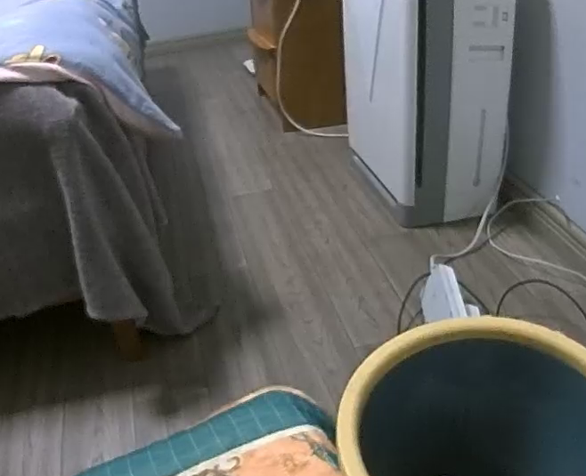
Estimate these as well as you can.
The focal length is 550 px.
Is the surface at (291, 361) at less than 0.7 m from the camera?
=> No
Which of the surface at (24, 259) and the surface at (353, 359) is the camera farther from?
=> The surface at (353, 359) is the farther one.
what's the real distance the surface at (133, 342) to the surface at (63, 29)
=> Looks like 0.518 m.
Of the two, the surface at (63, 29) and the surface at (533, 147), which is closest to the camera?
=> The closer one is the surface at (63, 29).
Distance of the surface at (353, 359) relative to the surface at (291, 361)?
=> 0.097 m or so.
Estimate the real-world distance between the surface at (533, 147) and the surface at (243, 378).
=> About 0.776 m.
